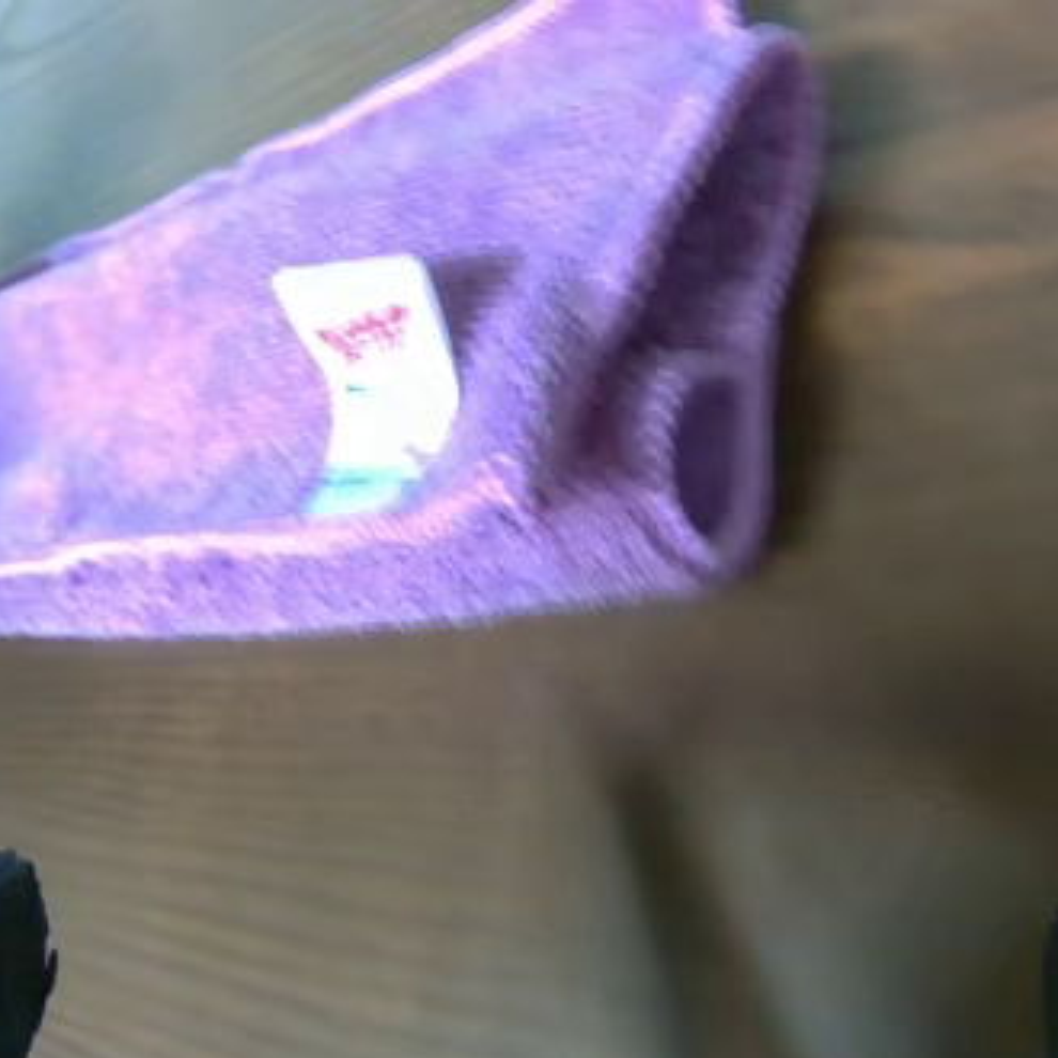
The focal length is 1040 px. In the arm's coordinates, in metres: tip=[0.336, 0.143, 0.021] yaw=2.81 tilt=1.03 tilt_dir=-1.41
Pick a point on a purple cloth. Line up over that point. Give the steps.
Purple cloth: pixel (578, 161)
Where the gripper would land: (726, 972)
Gap right in the image ~ 0.000 m
Gap up in the image ~ 0.104 m
Image right, in the arm's axes = (cos(yaw), sin(yaw)) = (cos(2.81), sin(2.81)) = (-0.946, 0.326)
Image up, in the arm's axes = (-sin(yaw), cos(yaw)) = (-0.326, -0.946)
Move = gap right * image right + gap up * image up = 0.000 * (-0.946, 0.326) + 0.104 * (-0.326, -0.946) = (-0.034, -0.098) m
Goal = tip + move = (0.336, 0.143) + (-0.034, -0.098) = (0.302, 0.045) m
Length of the move = sqrt((-0.034)**2 + (-0.098)**2) = 0.104 m
Lined up already (within 0.02 m)? 0.104 >= 0.02, so no
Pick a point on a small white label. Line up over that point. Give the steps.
Small white label: pixel (357, 302)
Where the gripper would land: (726, 972)
Gap right in the image ~ -0.027 m
Gap up in the image ~ 0.084 m
Image right, in the arm's axes = (cos(yaw), sin(yaw)) = (cos(2.81), sin(2.81)) = (-0.946, 0.326)
Image up, in the arm's axes = (-sin(yaw), cos(yaw)) = (-0.326, -0.946)
Move = gap right * image right + gap up * image up = -0.027 * (-0.946, 0.326) + 0.084 * (-0.326, -0.946) = (-0.002, -0.088) m
Goal = tip + move = (0.336, 0.143) + (-0.002, -0.088) = (0.334, 0.055) m
Length of the move = sqrt((-0.002)**2 + (-0.088)**2) = 0.088 m
Lined up already (within 0.02 m)? 0.088 >= 0.02, so no
